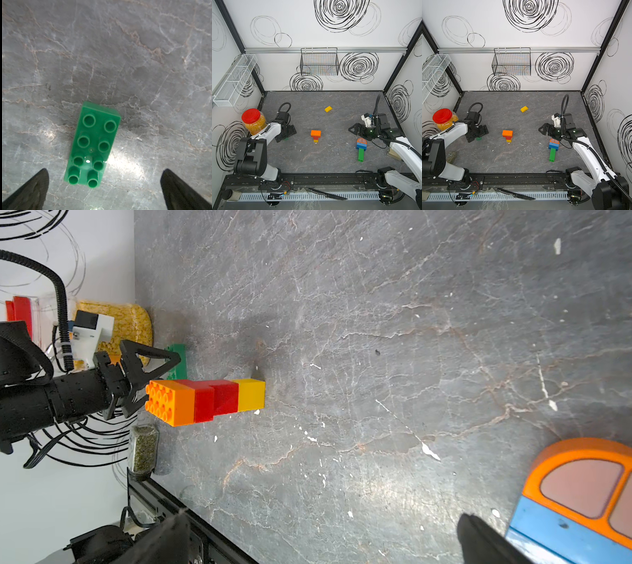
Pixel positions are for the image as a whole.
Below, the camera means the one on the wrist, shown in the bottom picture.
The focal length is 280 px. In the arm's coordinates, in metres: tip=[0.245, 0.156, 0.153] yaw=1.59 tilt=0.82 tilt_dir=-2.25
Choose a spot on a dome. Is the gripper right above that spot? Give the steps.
Dome: pixel (618, 508)
Spot straight below the gripper: (449, 450)
Error right in the image ~ 0.084 m
Error up in the image ~ -0.007 m
Image right, in the arm's axes = (cos(yaw), sin(yaw)) = (cos(1.59), sin(1.59)) = (-0.019, 1.000)
Image up, in the arm's axes = (-sin(yaw), cos(yaw)) = (-1.000, -0.019)
Move = error right * image right + error up * image up = 0.084 * (-0.019, 1.000) + (-0.007) * (-1.000, -0.019) = (0.005, 0.084) m
Target = tip + move = (0.245, 0.156) + (0.005, 0.084) = (0.250, 0.240) m
Length of the move = sqrt(0.005**2 + 0.084**2) = 0.084 m
Lined up (within 0.02 m)? 0.084 >= 0.02, so no
